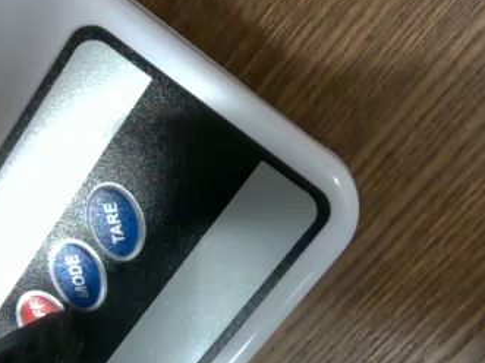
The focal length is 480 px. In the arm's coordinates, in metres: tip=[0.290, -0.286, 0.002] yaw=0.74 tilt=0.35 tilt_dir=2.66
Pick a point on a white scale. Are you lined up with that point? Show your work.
White scale: at (282, 223)
Where the gripper would land: (313, 313)
Gap right in the image ≈ -0.004 m
Gap up in the image ≈ 0.025 m
Image right, in the arm's axes = (cos(yaw), sin(yaw)) = (cos(0.74), sin(0.74)) = (0.738, 0.674)
Image up, in the arm's axes = (-sin(yaw), cos(yaw)) = (-0.674, 0.738)
Move = gap right × image right + gap up × image up = -0.004 × (0.738, 0.674) + 0.025 × (-0.674, 0.738) = (-0.020, 0.016) m
Target = tip + move = (0.290, -0.286) + (-0.020, 0.016) = (0.270, -0.270) m
Length of the move = √((-0.020)² + 0.016²) = 0.026 m
Lined up (within 0.02 m)? 0.026 ≥ 0.02, so no
